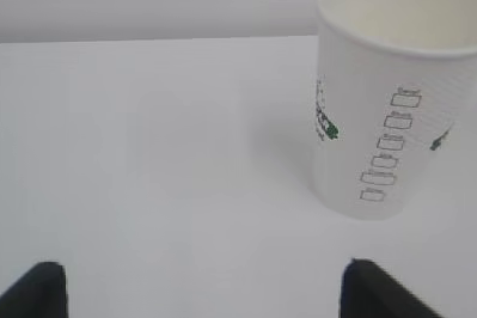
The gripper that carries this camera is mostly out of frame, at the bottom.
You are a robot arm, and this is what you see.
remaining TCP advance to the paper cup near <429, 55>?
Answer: around 14.4 cm
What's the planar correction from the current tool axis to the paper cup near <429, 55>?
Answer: 9.6 cm right, 2.1 cm up
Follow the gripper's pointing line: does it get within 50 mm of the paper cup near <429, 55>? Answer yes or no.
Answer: no
